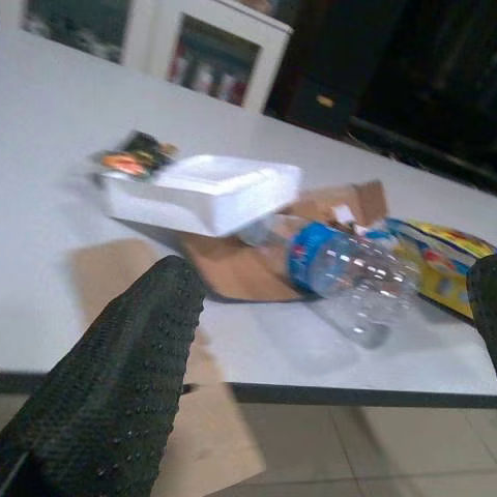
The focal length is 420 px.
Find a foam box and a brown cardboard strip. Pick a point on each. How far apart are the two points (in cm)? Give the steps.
Foam box: at (210, 196), depth ≈ 27.3 cm
Brown cardboard strip: at (212, 452), depth ≈ 18.4 cm
Difference in the image plane ≈ 12.5 cm
Depth difference = 27.3 - 18.4 = 8.9 cm
Straight-line distance = √(difference in the image plane² + depth difference²) = √(12.5² + 8.9²) = 15.3 cm
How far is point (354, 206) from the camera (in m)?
0.46
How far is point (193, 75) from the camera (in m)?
1.19
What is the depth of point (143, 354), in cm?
6.8
